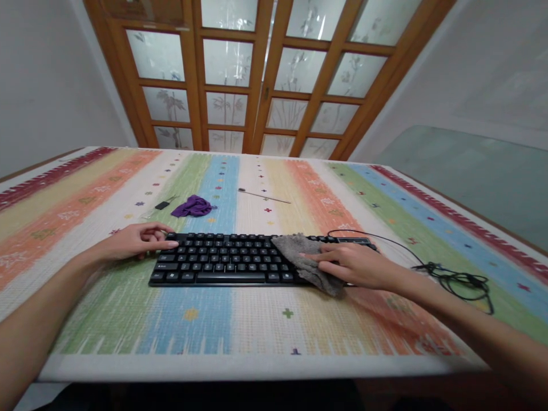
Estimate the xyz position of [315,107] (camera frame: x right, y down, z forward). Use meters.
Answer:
(0.393, -1.294, 1.880)

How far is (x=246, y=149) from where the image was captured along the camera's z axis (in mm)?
2216

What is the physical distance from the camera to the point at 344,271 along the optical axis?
0.283 meters

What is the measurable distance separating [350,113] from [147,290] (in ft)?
8.235

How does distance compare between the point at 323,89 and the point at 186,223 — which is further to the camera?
the point at 323,89

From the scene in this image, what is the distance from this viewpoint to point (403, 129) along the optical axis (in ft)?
6.263

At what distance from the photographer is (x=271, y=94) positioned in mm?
1724

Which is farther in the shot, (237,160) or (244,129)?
(244,129)

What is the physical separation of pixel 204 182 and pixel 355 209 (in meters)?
0.480

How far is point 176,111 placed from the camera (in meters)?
1.641

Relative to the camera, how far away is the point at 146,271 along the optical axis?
0.278m

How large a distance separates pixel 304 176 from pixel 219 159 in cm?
36.8

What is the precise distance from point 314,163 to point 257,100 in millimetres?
1457

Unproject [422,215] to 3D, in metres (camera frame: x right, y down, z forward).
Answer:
(0.443, 0.040, 0.637)

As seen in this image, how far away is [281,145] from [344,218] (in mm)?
2018

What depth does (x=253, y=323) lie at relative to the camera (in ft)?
0.842

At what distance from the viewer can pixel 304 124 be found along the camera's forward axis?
2.059 m

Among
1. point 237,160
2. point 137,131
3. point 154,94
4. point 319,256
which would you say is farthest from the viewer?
point 137,131

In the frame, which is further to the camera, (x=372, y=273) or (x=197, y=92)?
(x=197, y=92)

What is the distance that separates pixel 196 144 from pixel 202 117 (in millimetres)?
381

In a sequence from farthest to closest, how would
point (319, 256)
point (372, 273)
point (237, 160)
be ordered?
point (237, 160) > point (319, 256) > point (372, 273)

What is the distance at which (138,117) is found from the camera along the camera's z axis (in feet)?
5.144

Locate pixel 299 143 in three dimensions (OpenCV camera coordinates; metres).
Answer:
(0.283, -0.991, 2.236)
